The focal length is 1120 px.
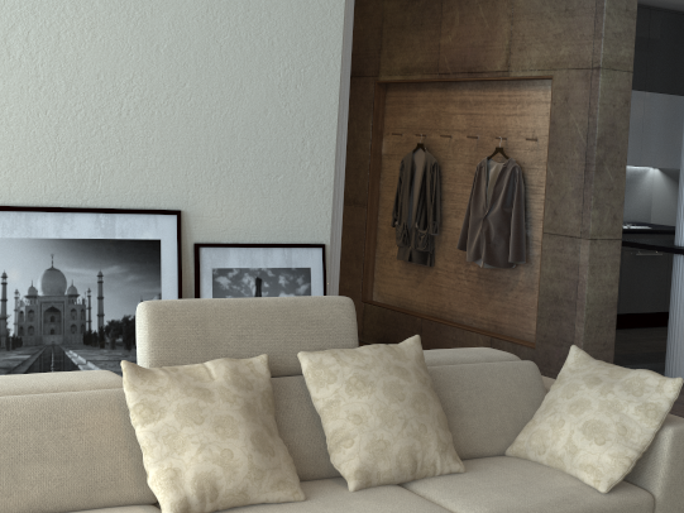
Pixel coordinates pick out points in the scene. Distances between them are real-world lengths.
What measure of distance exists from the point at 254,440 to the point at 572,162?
3817 mm

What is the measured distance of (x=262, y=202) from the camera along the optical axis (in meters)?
5.38

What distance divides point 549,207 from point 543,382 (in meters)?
2.68

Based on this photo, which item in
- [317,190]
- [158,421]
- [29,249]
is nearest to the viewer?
[158,421]

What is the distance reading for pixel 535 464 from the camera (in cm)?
400

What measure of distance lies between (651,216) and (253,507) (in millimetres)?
8574

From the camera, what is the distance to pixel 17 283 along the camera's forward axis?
4741 mm

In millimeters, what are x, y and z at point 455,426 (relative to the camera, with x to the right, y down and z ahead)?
(404, 600, 4013)

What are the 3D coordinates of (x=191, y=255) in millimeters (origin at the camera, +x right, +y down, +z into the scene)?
(-692, -6, 5220)

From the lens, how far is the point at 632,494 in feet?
12.4

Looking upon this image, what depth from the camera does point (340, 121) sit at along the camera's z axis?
238 inches

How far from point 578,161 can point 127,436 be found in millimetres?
3971

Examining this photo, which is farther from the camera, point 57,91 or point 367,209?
point 367,209

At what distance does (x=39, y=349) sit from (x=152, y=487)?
1711 millimetres

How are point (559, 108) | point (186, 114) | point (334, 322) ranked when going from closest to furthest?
point (334, 322), point (186, 114), point (559, 108)

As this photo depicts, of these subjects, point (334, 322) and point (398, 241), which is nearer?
point (334, 322)

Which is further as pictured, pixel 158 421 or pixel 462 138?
pixel 462 138

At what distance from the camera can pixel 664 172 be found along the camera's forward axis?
1102 cm

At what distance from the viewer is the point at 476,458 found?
4.06 m

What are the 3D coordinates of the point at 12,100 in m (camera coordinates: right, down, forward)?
(-1.38, -0.65, 4.70)

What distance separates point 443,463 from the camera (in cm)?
379

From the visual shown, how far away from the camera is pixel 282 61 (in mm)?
5349

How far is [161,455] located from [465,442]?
1211 mm
